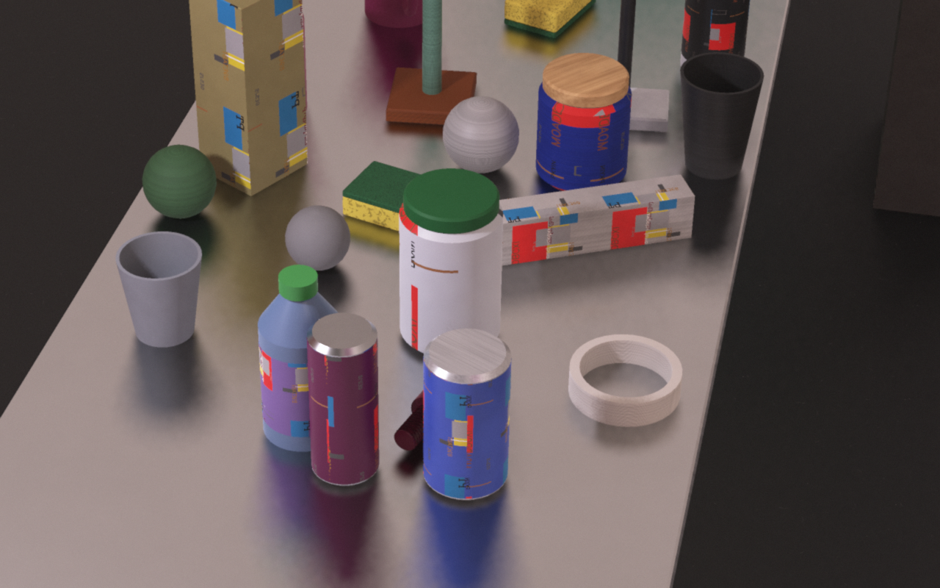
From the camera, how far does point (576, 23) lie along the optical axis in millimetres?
2310

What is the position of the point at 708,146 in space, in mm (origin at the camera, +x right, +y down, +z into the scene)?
(222, -137, 2046)

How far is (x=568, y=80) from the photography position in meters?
2.002

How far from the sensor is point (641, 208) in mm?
1955

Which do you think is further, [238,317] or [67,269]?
[67,269]

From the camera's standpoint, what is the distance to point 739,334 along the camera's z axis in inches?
123.61

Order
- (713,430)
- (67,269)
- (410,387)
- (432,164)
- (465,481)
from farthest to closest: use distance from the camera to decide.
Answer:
1. (67,269)
2. (713,430)
3. (432,164)
4. (410,387)
5. (465,481)

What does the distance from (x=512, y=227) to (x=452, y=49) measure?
0.389 m

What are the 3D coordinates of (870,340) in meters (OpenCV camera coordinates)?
(0.570, 0.066, 3.133)

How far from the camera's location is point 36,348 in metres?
3.092

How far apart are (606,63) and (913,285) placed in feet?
4.396

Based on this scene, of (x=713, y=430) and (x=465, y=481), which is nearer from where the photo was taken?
(x=465, y=481)

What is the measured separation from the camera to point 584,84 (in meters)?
1.998

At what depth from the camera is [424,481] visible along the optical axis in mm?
1715

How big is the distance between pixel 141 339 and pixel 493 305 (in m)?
0.299

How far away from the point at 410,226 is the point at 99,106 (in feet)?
6.376

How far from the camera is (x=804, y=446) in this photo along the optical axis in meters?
2.941
